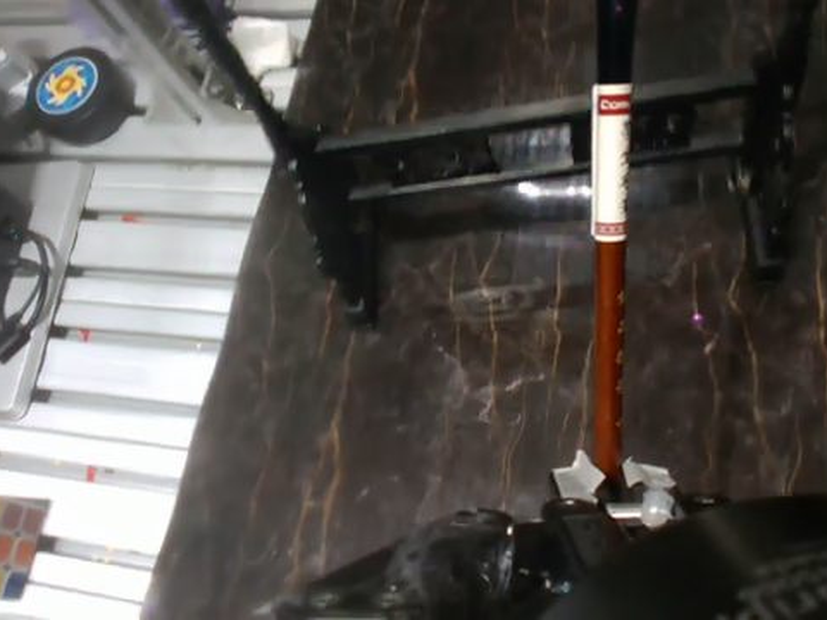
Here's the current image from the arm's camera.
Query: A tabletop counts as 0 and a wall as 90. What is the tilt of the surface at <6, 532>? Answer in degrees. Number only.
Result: 89
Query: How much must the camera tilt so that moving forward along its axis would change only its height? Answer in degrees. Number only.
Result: 28
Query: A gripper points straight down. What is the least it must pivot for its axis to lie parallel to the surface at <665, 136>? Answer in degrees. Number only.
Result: 3
